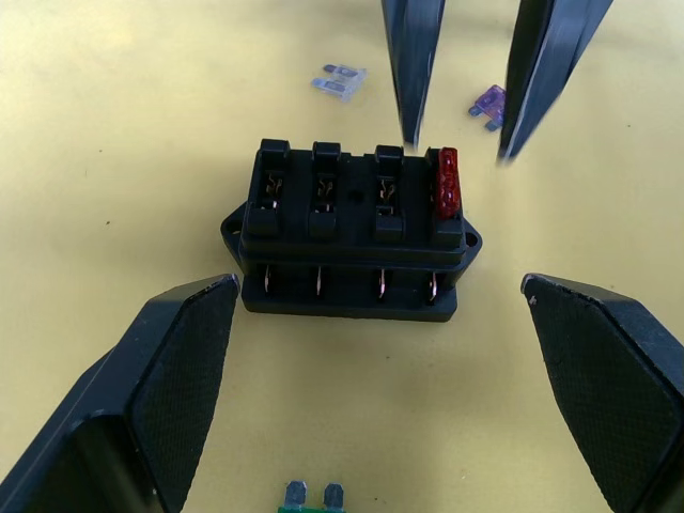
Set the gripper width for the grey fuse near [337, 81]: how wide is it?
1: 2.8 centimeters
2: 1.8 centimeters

2

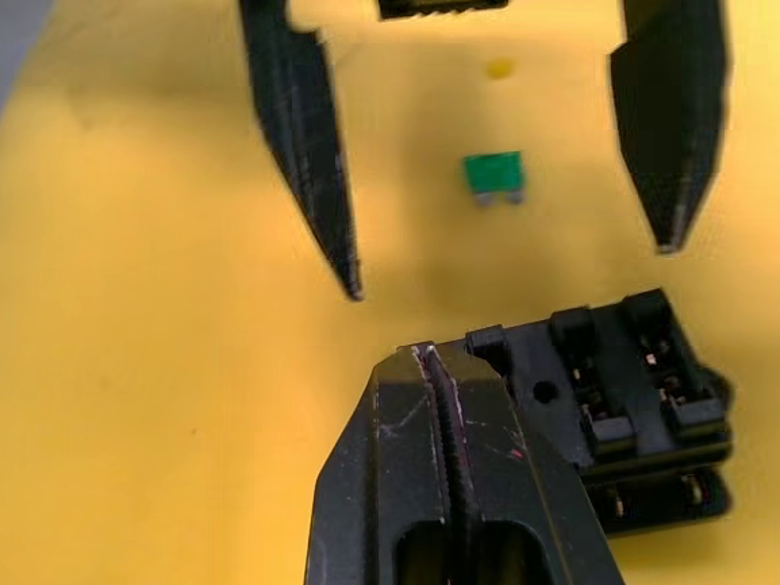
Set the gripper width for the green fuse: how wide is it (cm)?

1.7 centimeters

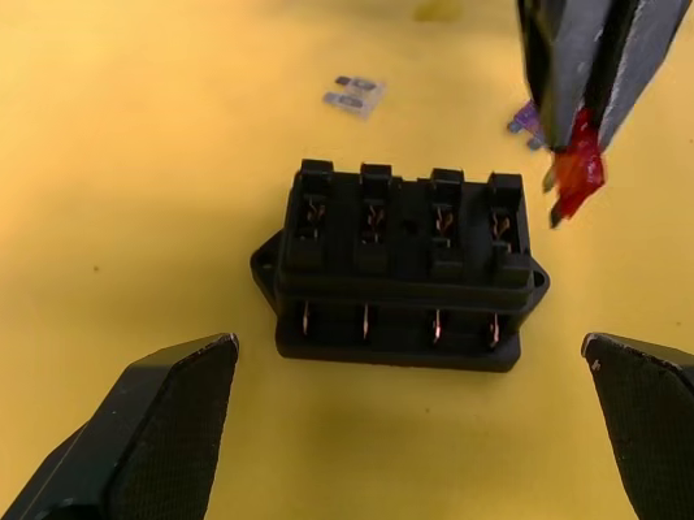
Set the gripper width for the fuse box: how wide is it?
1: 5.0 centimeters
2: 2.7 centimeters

1

